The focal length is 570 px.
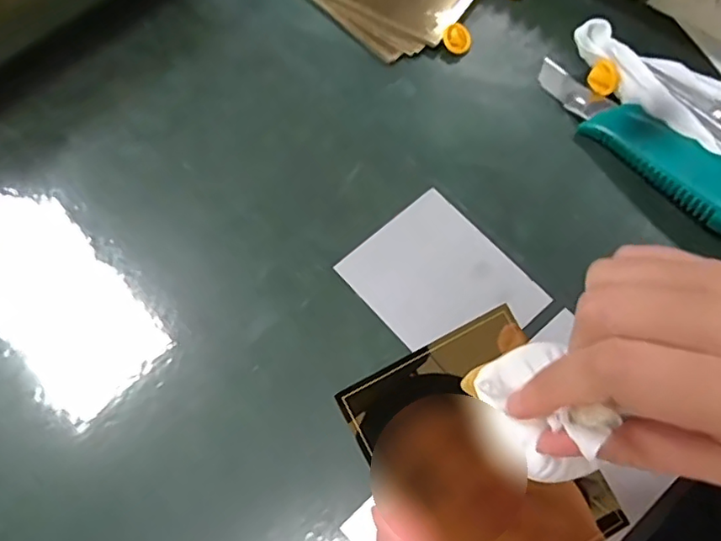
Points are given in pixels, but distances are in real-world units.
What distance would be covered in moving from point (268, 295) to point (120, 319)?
0.082 m

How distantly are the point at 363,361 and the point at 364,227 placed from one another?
0.271ft

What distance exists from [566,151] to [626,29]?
11.8 centimetres

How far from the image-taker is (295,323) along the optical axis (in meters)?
0.326

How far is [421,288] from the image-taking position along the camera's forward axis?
13.02 inches

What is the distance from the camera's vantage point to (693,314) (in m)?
0.170

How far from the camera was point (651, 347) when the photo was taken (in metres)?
0.169

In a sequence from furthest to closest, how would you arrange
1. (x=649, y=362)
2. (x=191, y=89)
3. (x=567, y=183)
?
(x=191, y=89) → (x=567, y=183) → (x=649, y=362)

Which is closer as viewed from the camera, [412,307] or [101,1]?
[412,307]

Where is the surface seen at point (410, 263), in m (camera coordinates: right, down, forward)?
(0.030, -0.004, 0.338)

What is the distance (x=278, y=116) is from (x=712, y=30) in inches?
10.98

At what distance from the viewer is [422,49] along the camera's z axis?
1.282ft

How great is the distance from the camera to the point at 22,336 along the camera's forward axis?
321mm

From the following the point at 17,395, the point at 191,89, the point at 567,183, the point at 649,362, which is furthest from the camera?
the point at 191,89

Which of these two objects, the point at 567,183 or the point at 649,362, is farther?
the point at 567,183

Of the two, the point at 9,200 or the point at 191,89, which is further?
the point at 191,89

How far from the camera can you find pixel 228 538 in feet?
0.927

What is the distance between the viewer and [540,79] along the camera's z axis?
37.8cm

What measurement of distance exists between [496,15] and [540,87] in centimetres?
6.8

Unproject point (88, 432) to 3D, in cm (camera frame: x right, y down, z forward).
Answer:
(-14.1, 8.5, 30.2)

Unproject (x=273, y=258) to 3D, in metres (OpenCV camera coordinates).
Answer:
(-0.050, -0.006, 0.337)

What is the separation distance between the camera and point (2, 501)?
0.291 m

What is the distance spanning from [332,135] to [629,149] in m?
0.183
